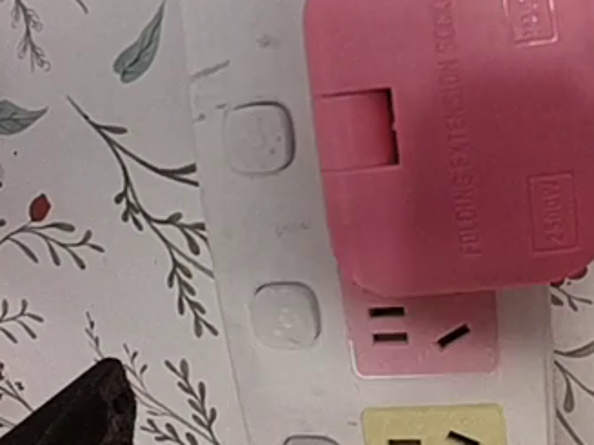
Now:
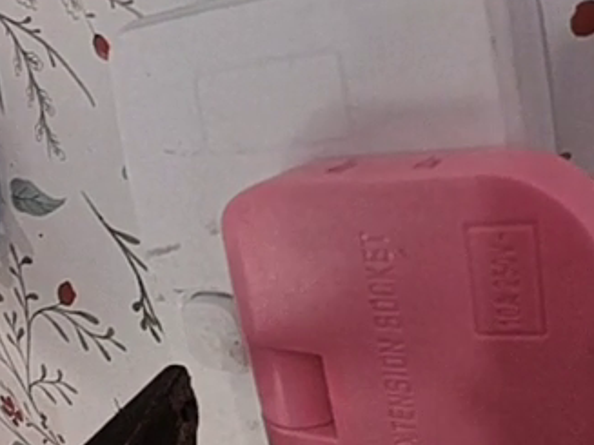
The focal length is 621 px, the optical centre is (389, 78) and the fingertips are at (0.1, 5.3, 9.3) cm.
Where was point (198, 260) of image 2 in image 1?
[247, 72]
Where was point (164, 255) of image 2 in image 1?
[211, 74]
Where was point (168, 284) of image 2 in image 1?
[211, 101]
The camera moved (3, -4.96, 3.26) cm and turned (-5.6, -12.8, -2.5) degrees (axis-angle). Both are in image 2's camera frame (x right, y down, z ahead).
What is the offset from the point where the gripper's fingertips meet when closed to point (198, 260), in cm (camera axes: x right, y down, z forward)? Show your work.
In image 1: (247, 72)
Lens distortion: large, but it has little effect on this depth
Corrected for the turn = (247, 72) rotated by (5.6, 12.8, 2.5) degrees = (389, 9)
Disparity in y = 9 − 260 = -251 px
Pixels from centre = 9 − 78 = -69 px
Depth = (focal length × move down − pixels from centre × move ahead) ÷ disparity = (621 × (-4.96) − (-69) × 3.26) ÷ (-251) = (-3080.16 − (-224.94)) ÷ (-251) = -2855.22 ÷ (-251) = 11.4 cm
Right of the camera ≈ -3.7 cm
Down from the camera ≈ 3.6 cm
From the fingertips = (right, down, depth) − fingertips = (-3.7, 3.6, 11.4) − (0.1, 5.3, 9.3) = (-3.8, -1.7, 2.1) cm
Is that point where the fingertips would close? no
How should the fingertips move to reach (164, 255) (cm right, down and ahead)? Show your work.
In image 1: (211, 74)
Lens distortion: large, but it has little effect on this depth
Corrected for the turn = (211, 74) rotated by (5.6, 12.8, 2.5) degrees = (355, 10)
Disparity in y = 10 − 255 = -245 px
Pixels from centre = 10 − 78 = -68 px
Depth = (focal length × move down − pixels from centre × move ahead) ÷ disparity = (621 × (-4.96) − (-68) × 3.26) ÷ (-245) = (-3080.16 − (-221.68)) ÷ (-245) = -2858.48 ÷ (-245) = 11.7 cm
Right of the camera ≈ -4.6 cm
Down from the camera ≈ 3.6 cm
From the fingertips = (right, down, depth) − fingertips = (-4.6, 3.6, 11.7) − (0.1, 5.3, 9.3) = (-4.7, -1.7, 2.4) cm
Is that point where the fingertips would close? no
